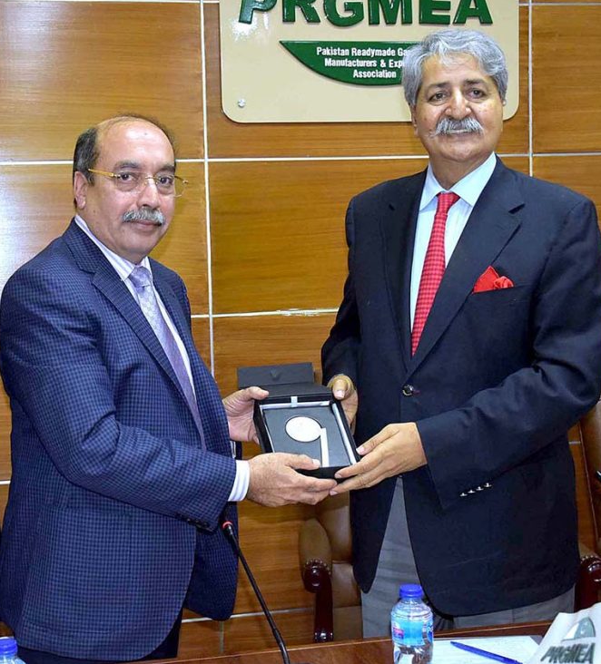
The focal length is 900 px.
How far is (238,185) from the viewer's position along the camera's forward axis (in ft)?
11.2

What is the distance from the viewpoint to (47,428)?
189cm

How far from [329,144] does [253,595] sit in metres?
1.79

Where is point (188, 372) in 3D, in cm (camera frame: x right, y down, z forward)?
(-28, 10, 220)

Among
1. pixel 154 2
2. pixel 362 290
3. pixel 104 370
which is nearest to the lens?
pixel 104 370

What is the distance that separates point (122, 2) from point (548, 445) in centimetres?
223

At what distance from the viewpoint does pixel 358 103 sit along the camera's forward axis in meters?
3.44

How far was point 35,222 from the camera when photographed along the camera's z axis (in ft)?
10.9

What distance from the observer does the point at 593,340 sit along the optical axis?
6.59ft

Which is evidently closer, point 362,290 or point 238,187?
point 362,290

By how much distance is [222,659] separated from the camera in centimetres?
164

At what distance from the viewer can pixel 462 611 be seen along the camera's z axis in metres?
2.03

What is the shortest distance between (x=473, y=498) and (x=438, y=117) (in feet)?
2.97

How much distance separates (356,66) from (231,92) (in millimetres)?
489

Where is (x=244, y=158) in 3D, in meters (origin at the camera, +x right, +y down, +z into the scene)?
(-0.21, -0.66, 3.41)

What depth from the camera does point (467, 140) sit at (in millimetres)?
2129

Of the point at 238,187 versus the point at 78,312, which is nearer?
the point at 78,312

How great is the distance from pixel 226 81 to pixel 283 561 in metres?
1.88

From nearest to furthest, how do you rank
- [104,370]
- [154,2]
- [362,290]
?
1. [104,370]
2. [362,290]
3. [154,2]

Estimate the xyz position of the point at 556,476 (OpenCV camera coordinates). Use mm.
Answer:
(602, 341, 2109)

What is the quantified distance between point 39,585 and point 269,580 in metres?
1.76

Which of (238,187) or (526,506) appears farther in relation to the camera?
(238,187)

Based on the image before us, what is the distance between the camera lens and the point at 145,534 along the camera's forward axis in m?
1.97
